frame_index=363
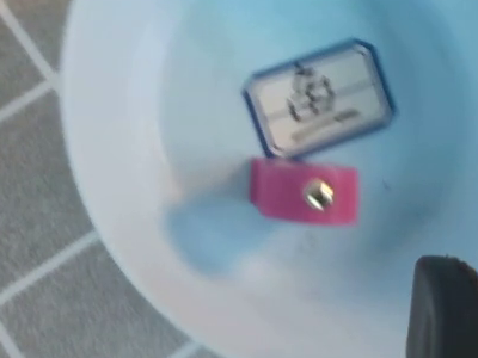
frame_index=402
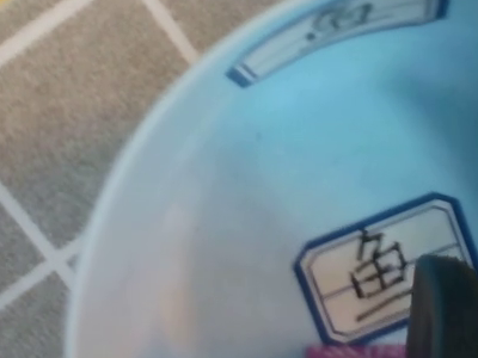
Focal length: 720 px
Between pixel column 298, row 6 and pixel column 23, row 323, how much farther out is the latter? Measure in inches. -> Relative to the camera, pixel column 23, row 323 is deeper than pixel column 298, row 6 by 2 inches.
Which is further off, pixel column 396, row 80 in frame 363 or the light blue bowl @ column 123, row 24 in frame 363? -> From the camera's viewpoint, the farther of pixel column 396, row 80 in frame 363 and the light blue bowl @ column 123, row 24 in frame 363 is pixel column 396, row 80 in frame 363.
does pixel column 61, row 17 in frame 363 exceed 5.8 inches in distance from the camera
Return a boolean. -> True
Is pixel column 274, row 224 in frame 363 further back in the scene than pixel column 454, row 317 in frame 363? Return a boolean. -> True
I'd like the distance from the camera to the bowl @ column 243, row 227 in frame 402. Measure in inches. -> Measured from the camera, the bowl @ column 243, row 227 in frame 402 is 6 inches away.
